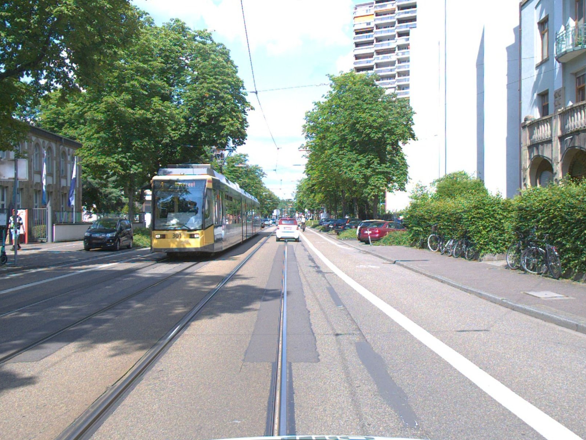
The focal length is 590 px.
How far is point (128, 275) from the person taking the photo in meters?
16.6

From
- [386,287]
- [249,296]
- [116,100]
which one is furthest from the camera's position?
[116,100]

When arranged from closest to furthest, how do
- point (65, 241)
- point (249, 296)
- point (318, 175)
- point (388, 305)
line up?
point (388, 305)
point (249, 296)
point (65, 241)
point (318, 175)

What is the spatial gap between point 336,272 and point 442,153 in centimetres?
3705

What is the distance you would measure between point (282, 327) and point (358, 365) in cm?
239

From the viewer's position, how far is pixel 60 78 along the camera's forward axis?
21904 mm

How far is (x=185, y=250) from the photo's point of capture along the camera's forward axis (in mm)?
20768

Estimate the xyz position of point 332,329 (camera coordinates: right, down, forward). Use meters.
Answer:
(0.54, 1.45, 8.24)

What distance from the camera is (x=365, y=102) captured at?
1828 inches

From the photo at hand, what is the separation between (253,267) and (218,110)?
31.7 metres

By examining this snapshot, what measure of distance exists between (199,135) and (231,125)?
8.29 feet

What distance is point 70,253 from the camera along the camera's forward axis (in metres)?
28.7

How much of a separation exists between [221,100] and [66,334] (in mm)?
38128

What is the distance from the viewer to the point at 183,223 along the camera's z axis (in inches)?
832

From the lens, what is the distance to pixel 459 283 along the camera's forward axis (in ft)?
45.3

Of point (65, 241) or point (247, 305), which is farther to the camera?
point (65, 241)

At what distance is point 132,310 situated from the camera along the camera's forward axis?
10.1m

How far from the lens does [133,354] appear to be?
679 centimetres

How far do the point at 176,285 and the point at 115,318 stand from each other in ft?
15.4

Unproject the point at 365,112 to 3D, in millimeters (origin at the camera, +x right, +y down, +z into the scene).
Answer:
(5458, -7714, 44368)

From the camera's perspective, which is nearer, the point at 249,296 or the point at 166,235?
the point at 249,296

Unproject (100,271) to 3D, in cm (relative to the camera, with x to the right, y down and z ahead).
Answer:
(-582, 148, 1793)

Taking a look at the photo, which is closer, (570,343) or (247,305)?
(570,343)
